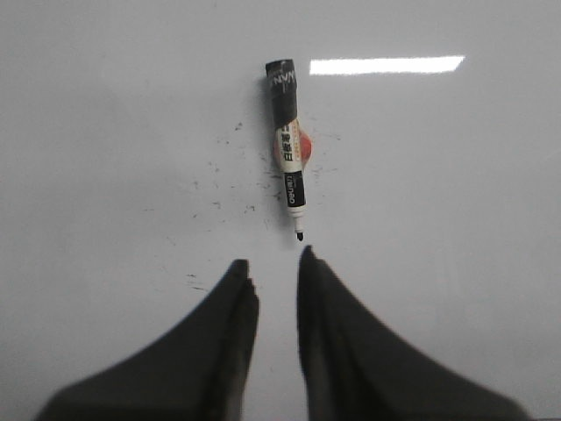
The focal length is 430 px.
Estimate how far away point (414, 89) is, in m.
0.330
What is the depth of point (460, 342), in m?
0.385
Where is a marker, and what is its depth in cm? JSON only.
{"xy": [279, 70], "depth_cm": 29.9}
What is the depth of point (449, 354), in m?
0.388
